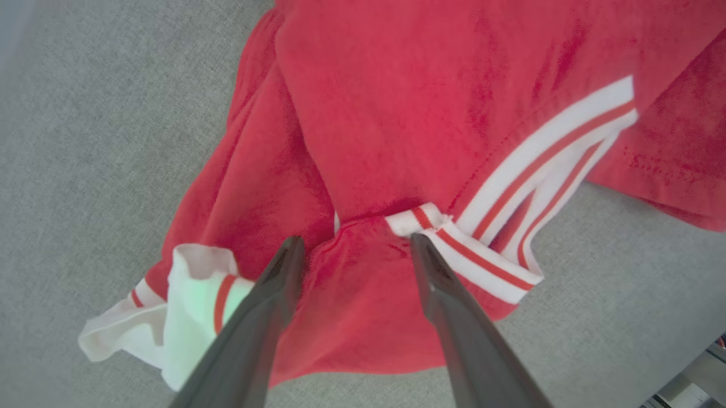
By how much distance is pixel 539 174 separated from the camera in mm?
122

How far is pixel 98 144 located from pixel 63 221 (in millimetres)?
59

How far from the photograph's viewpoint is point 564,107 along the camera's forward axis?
11.8cm

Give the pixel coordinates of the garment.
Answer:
[386, 113]

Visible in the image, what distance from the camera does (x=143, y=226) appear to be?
0.159 m

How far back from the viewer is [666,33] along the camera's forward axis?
110 millimetres

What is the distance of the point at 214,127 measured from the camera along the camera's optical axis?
146mm

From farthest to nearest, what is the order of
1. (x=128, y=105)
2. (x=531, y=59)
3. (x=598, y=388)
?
(x=598, y=388)
(x=128, y=105)
(x=531, y=59)

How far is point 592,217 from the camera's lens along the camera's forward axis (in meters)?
0.154

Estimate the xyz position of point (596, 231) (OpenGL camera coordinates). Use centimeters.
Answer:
(13.4, -2.0, -15.6)

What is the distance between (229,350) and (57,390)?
25.4 cm

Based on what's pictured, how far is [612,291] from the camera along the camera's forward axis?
0.164 metres

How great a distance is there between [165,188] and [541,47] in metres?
0.198

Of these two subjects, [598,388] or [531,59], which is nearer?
[531,59]

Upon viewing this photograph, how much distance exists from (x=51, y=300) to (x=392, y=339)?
226 millimetres

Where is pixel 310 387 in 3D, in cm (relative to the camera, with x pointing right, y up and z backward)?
(-3.2, -12.0, -17.3)

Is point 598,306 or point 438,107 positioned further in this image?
point 598,306

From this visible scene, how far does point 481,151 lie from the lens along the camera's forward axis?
0.123 metres
